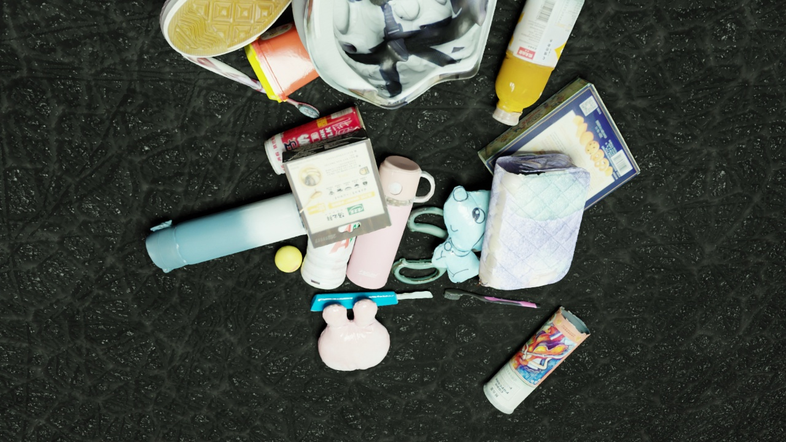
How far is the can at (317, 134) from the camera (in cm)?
75.5
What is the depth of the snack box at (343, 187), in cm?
73.5
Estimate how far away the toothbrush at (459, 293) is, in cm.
97.8
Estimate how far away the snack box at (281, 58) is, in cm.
68.0
